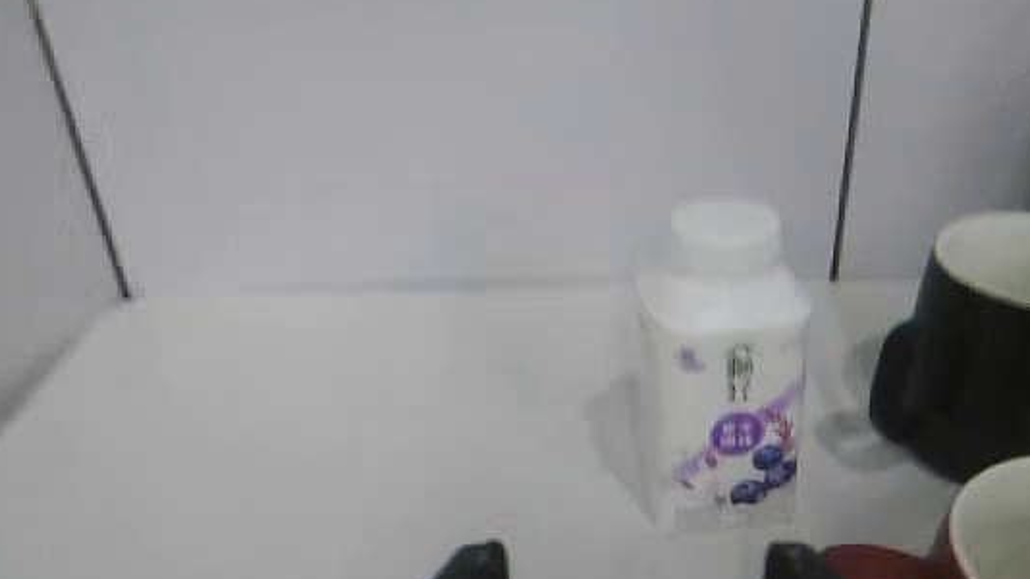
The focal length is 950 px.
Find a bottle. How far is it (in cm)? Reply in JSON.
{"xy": [722, 303], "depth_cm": 31.9}
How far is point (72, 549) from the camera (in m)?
0.361
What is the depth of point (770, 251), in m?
0.320
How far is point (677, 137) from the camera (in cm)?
48.8
